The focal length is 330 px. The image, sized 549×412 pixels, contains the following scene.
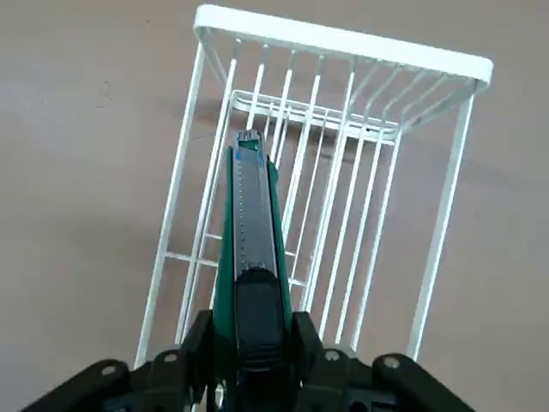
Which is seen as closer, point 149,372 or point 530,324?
point 149,372

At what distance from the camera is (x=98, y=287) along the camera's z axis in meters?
0.371

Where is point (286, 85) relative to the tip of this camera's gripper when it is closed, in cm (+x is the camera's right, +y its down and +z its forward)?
(1.6, -13.7, 6.9)

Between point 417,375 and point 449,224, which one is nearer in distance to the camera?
point 417,375

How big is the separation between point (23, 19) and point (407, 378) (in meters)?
0.493

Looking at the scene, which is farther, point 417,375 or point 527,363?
point 527,363

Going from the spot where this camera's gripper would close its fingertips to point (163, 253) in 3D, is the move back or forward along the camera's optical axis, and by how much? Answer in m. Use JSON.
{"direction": "forward", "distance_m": 0.062}

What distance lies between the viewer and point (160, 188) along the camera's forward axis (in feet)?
1.211

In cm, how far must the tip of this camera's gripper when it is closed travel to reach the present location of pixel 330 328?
23.9

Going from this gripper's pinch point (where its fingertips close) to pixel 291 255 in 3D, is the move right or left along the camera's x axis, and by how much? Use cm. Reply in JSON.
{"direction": "right", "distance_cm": 2.6}

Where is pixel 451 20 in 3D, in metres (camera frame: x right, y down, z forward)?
(0.195, -0.208, 0.365)

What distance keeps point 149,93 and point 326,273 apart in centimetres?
28.0

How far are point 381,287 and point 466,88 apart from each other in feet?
0.759

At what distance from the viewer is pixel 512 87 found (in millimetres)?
365

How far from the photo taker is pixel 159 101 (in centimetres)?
36.8

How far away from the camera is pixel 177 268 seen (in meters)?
0.370

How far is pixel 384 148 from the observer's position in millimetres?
367

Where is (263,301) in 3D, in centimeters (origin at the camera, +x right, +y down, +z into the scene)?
(-0.5, 3.8, 13.3)

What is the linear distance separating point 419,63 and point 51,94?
382 mm

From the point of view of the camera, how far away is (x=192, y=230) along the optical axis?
36.9cm

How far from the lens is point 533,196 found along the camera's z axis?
0.366 metres

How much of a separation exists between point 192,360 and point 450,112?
0.371 meters

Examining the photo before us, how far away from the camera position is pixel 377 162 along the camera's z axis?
0.367 m

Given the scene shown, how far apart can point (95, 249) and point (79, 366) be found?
5.27 inches

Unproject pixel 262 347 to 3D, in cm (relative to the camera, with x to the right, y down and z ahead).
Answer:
(-0.5, 5.2, 12.2)
